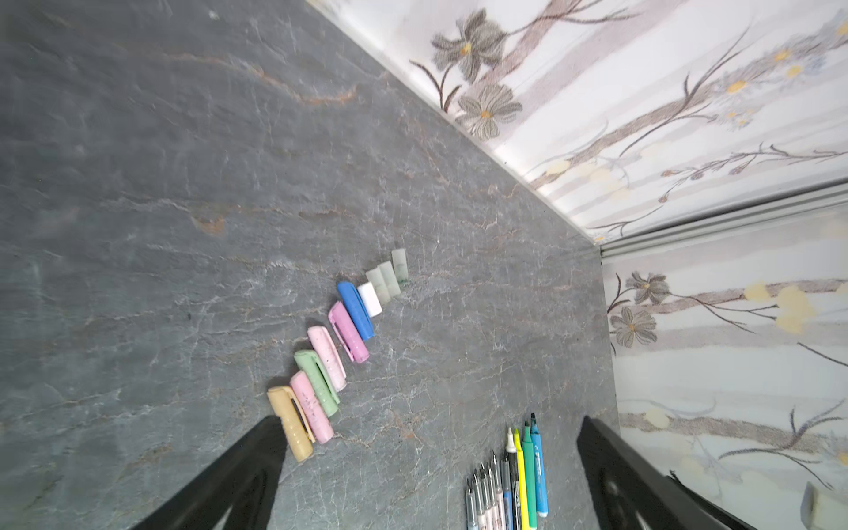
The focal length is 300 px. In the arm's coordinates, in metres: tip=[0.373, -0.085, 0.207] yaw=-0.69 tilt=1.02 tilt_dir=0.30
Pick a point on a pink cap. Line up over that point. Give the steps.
Pink cap: at (298, 383)
Going straight down, the gripper lands at: (260, 396)
Offset right in the image ≈ 0.022 m
Offset up in the image ≈ 0.009 m
Image right, in the arm's axes = (cos(yaw), sin(yaw)) = (cos(-0.69), sin(-0.69)) = (0.771, -0.637)
Image up, in the arm's axes = (-sin(yaw), cos(yaw)) = (0.637, 0.771)
Move = offset right × image right + offset up × image up = 0.022 × (0.771, -0.637) + 0.009 × (0.637, 0.771) = (0.023, -0.007) m
Goal = tip + move = (0.373, -0.085) + (0.023, -0.007) = (0.396, -0.092) m
Length of the move = √(0.023² + (-0.007)²) = 0.024 m
Lined up already (within 0.02 m)? 0.024 ≥ 0.02, so no
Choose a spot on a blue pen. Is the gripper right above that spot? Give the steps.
Blue pen: at (534, 427)
Going straight down, the gripper lands at: (260, 396)
Offset right in the image ≈ 0.372 m
Offset up in the image ≈ -0.058 m
Image right, in the arm's axes = (cos(yaw), sin(yaw)) = (cos(-0.69), sin(-0.69)) = (0.771, -0.637)
Image up, in the arm's axes = (-sin(yaw), cos(yaw)) = (0.637, 0.771)
Move = offset right × image right + offset up × image up = 0.372 × (0.771, -0.637) + (-0.058) × (0.637, 0.771) = (0.250, -0.282) m
Goal = tip + move = (0.373, -0.085) + (0.250, -0.282) = (0.623, -0.367) m
Length of the move = √(0.250² + (-0.282)²) = 0.377 m
Lined up (within 0.02 m)? 0.377 ≥ 0.02, so no
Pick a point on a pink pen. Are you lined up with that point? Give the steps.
Pink pen: at (319, 335)
Going straight down, the gripper lands at: (260, 396)
Offset right in the image ≈ 0.036 m
Offset up in the image ≈ 0.045 m
Image right, in the arm's axes = (cos(yaw), sin(yaw)) = (cos(-0.69), sin(-0.69)) = (0.771, -0.637)
Image up, in the arm's axes = (-sin(yaw), cos(yaw)) = (0.637, 0.771)
Move = offset right × image right + offset up × image up = 0.036 × (0.771, -0.637) + 0.045 × (0.637, 0.771) = (0.056, 0.012) m
Goal = tip + move = (0.373, -0.085) + (0.056, 0.012) = (0.429, -0.073) m
Length of the move = √(0.056² + 0.012²) = 0.057 m
Lined up (within 0.02 m)? 0.057 ≥ 0.02, so no
